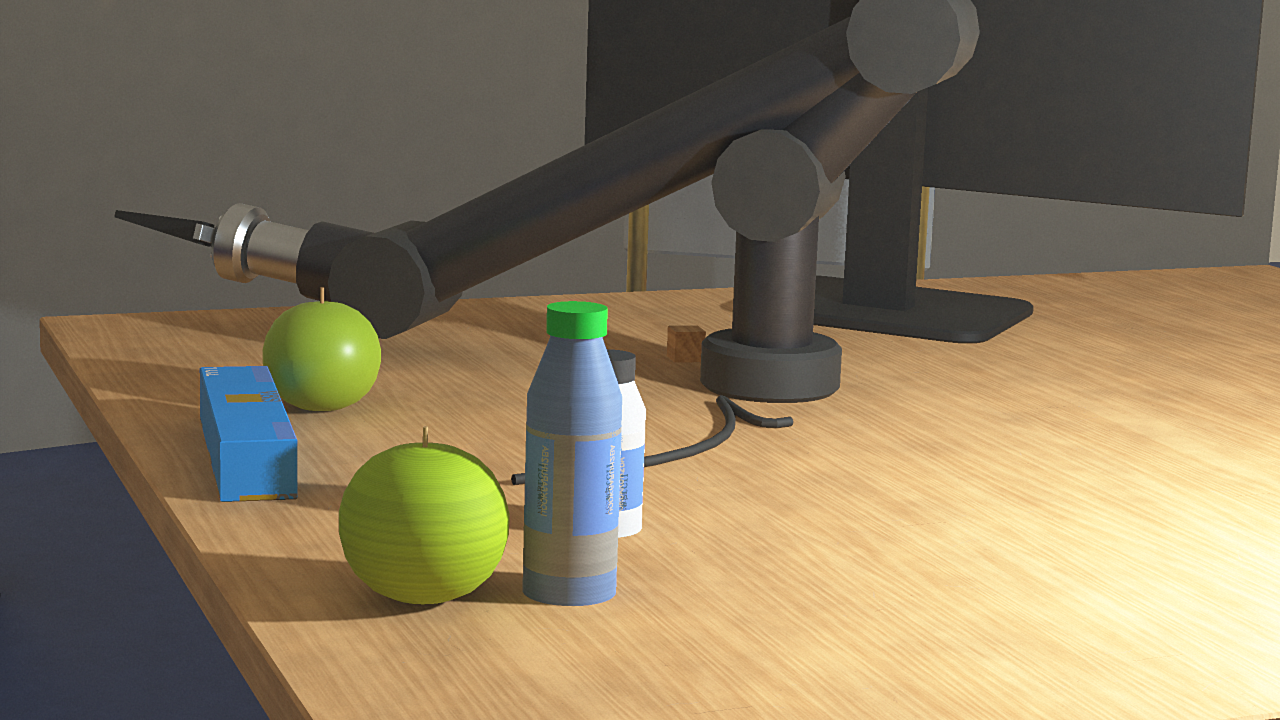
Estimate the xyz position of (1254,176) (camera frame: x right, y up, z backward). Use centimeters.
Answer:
(177.0, 52.8, -636.4)

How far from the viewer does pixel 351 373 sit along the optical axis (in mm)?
1440

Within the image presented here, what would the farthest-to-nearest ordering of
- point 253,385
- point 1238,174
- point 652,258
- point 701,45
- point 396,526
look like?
point 652,258
point 701,45
point 1238,174
point 253,385
point 396,526

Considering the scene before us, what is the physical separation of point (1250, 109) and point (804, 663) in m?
0.84

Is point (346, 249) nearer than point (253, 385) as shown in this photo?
No

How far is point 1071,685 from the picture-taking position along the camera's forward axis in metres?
1.01

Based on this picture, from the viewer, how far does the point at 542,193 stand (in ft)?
5.15

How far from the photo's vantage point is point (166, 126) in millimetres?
4454

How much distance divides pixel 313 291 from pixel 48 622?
1976 mm

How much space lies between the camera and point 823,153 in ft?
4.95

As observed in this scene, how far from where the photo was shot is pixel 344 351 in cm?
143.6

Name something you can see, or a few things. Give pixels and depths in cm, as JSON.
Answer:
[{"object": "cube", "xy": [685, 343], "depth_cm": 165.0}, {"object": "monitor", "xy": [980, 128], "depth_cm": 179.6}]

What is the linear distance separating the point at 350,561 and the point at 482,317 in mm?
724

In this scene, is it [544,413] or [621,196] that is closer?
[544,413]

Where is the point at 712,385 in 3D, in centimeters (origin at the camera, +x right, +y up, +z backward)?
(5.1, -1.8, -155.3)

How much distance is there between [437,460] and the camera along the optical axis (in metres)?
1.07

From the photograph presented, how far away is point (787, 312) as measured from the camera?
1541 millimetres

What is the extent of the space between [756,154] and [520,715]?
638 millimetres
